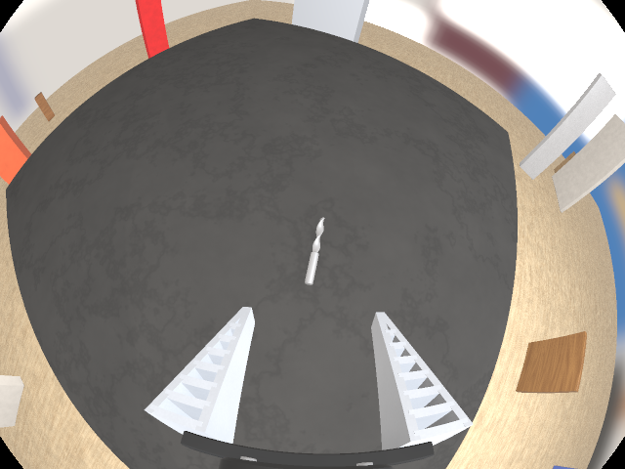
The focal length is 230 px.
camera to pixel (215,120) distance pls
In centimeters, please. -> 29.5
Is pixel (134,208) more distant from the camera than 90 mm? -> Yes.
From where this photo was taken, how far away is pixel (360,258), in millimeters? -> 234
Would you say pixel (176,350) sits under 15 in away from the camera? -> Yes.
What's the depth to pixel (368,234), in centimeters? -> 24.7
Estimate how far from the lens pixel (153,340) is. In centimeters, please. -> 16.9
